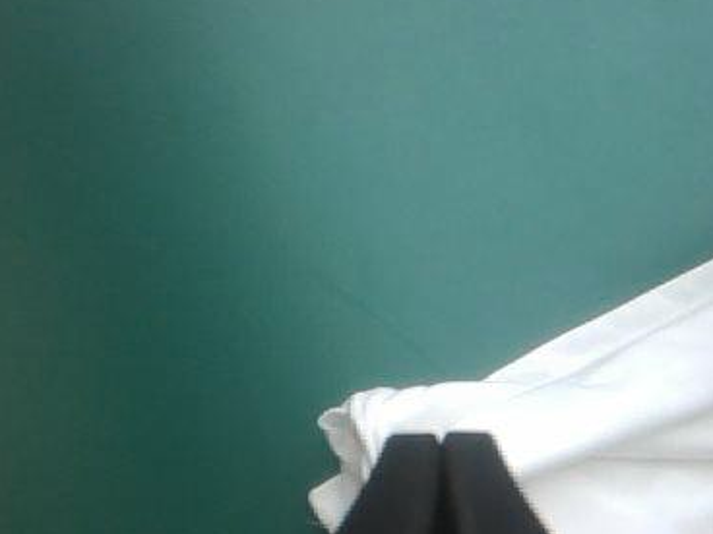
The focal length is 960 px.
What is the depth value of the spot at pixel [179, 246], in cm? 47.1 centimetres
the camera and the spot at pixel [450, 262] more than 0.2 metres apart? yes
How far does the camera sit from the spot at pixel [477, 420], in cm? 41.8 centimetres
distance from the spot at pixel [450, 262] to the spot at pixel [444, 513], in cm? 36.1 centimetres
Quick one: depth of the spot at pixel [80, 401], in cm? 44.9 centimetres
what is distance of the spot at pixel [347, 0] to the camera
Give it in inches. 20.3 inches
